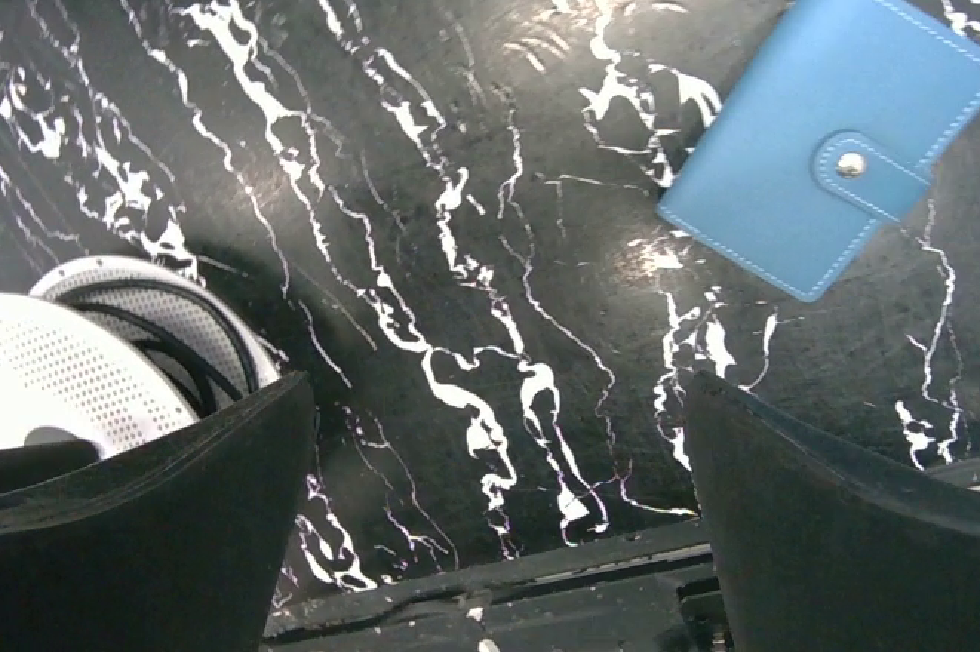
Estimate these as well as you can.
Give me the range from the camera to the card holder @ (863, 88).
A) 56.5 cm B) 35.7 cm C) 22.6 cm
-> C
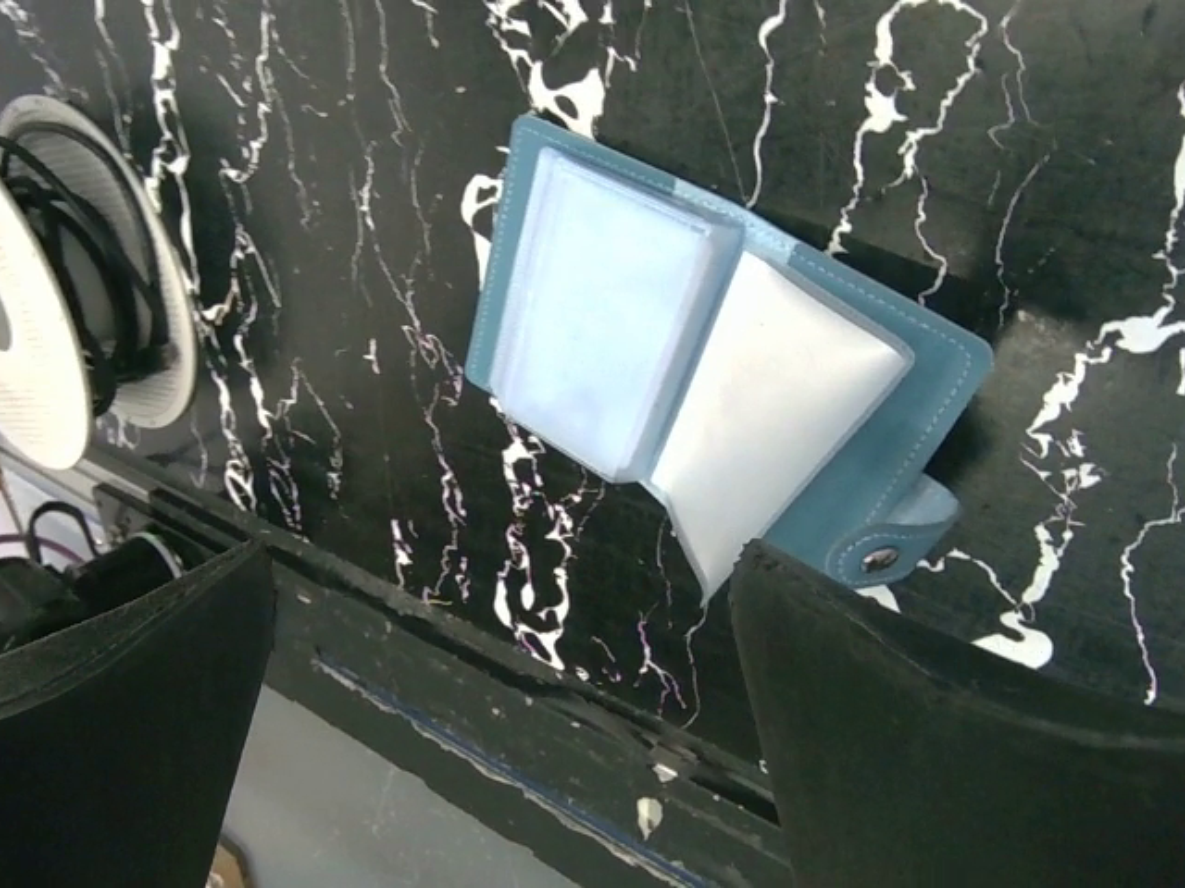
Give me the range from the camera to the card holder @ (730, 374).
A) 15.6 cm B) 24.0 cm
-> B
